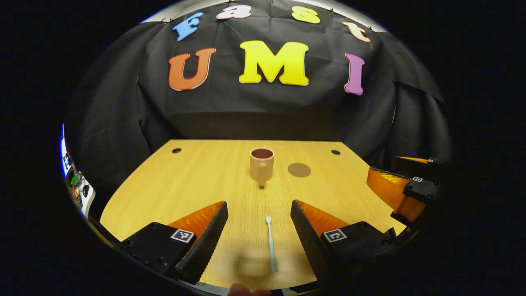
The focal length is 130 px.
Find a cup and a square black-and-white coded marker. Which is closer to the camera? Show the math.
Cup: pixel (261, 154), depth ≈ 40.1 cm
Square black-and-white coded marker: pixel (183, 235), depth ≈ 6.0 cm
Comparison: 6.0 < 40.1
Answer: square black-and-white coded marker
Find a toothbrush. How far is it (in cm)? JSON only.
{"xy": [269, 219], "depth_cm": 26.5}
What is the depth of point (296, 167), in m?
0.475
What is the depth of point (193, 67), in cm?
46.2
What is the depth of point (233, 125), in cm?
62.3
